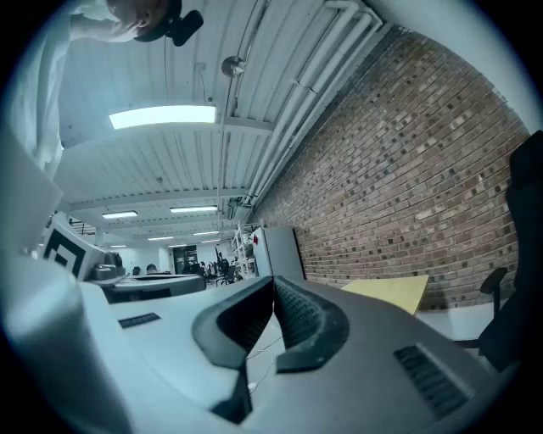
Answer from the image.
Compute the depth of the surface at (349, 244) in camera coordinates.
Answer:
Somewhere near 1.19 m.
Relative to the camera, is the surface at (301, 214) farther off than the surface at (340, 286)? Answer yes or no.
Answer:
yes
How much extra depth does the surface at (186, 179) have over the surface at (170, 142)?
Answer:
Close to 0.89 m.
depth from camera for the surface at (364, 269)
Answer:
Roughly 1.03 m.
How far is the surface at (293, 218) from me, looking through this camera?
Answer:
Around 2.12 m.
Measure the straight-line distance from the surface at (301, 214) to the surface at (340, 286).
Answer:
Around 1.13 m, point to point.
